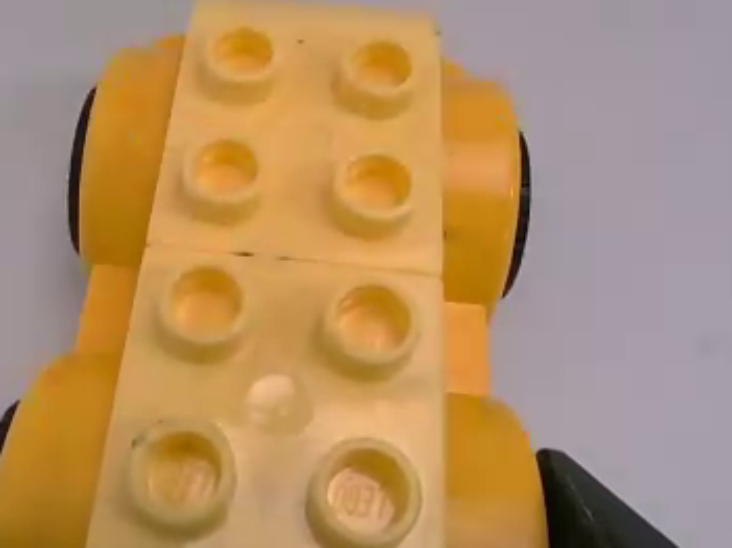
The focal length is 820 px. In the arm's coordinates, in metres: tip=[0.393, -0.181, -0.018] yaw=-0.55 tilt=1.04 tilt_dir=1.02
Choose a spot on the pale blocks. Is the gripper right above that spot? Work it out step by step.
Pale blocks: pixel (274, 403)
Going straight down, the gripper lands at: (251, 501)
Error right in the picture ≈ 0.002 m
Error up in the picture ≈ 0.004 m
Picture right, in the arm's axes = (cos(yaw), sin(yaw)) = (cos(-0.55), sin(-0.55)) = (0.853, -0.523)
Picture up, in the arm's axes = (-sin(yaw), cos(yaw)) = (0.523, 0.853)
Move = error right × picture right + error up × picture up = 0.002 × (0.853, -0.523) + 0.004 × (0.523, 0.853) = (0.004, 0.002) m
New position = tip + move = (0.393, -0.181) + (0.004, 0.002) = (0.397, -0.179) m
Length of the move = √(0.004² + 0.002²) = 0.004 m
Lined up (within 0.02 m)? 0.004 < 0.02, so yes
